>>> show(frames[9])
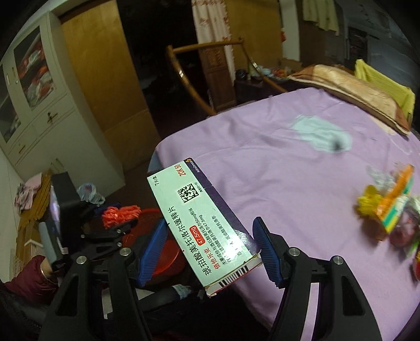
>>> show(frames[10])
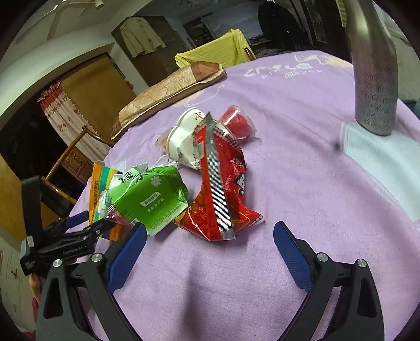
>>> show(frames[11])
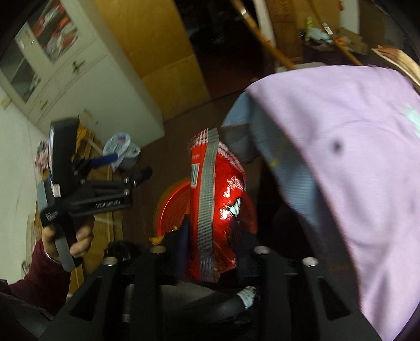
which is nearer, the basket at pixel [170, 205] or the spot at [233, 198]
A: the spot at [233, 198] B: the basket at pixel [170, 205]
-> A
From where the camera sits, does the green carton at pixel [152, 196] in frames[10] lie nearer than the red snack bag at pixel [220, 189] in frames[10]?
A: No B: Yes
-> A
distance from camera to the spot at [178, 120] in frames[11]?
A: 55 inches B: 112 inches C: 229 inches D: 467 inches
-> A
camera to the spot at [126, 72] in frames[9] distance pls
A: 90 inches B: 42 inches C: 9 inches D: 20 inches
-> B
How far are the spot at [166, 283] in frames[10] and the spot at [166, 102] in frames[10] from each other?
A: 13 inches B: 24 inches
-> B
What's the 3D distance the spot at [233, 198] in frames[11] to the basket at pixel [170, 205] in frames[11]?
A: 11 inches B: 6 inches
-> A
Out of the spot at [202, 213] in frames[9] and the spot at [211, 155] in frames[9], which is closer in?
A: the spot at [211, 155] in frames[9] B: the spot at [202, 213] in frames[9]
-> B
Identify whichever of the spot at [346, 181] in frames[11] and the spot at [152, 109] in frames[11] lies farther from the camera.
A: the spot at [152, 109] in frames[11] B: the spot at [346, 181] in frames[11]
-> A
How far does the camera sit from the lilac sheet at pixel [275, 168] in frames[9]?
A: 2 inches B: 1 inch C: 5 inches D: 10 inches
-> D
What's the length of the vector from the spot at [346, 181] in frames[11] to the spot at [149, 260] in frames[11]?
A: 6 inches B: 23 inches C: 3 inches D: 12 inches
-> A
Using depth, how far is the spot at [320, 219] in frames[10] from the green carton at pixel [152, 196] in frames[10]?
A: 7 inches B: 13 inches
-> A
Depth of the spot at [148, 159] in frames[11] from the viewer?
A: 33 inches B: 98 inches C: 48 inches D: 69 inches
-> C
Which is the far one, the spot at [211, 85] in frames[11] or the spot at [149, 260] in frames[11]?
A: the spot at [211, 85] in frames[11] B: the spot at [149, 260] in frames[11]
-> A
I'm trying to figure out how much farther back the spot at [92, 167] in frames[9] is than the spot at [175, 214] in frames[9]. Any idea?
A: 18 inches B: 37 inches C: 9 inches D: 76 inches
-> B
